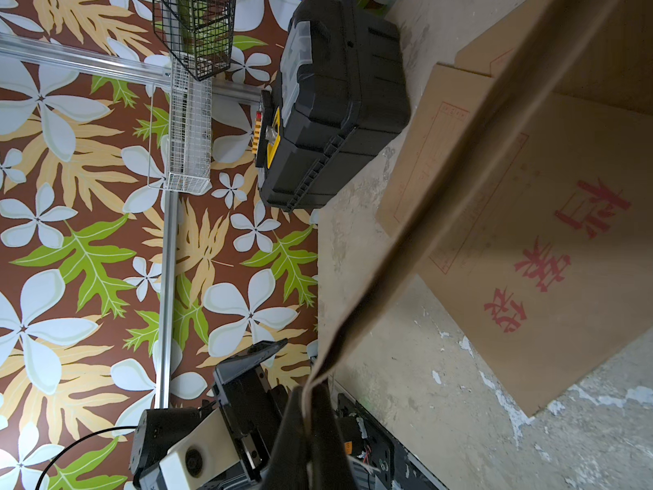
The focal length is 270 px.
Input: Give me the direct distance from the point at <343, 55> to the point at <599, 326>. Give it in cm. Tell me briefly.
Output: Around 41.0 cm, point to point.
Input: i need the depth for the point at <199, 232>
Give it in cm. Answer in a sentence.
Output: Its depth is about 72.7 cm.
Input: Find the distance between the point at <364, 202> and the camera. Give it in cm. Tell me briefly.
Output: About 57.2 cm.
Input: Is the point at <525, 196> farther from the camera than the point at <343, 55>?
Output: nope
Input: Which would the camera see as farther away: the point at <422, 23> or the point at <599, 326>? Answer in a sentence.
Output: The point at <422, 23> is more distant.
Input: What's the distance to the point at <348, 77> from the camera position, in cm? Tell me briefly.
Output: Looks like 39.9 cm.
Input: What's the spatial distance between the point at <364, 202> and the point at <525, 196>, in cm? Tell me briefly.
Output: Estimated: 31.3 cm.
